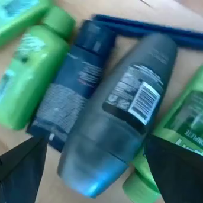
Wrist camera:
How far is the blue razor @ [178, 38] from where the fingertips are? About 0.094 meters from the blue razor @ [178, 38].
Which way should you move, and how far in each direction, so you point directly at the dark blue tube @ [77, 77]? Go 0.011 meters left and 0.029 meters up.
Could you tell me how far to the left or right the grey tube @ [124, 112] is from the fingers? 0.016 meters right, approximately.
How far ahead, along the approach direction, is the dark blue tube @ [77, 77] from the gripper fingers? About 0.042 meters along the axis.
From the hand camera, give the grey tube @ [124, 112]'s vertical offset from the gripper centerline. Just 0.015 meters up.
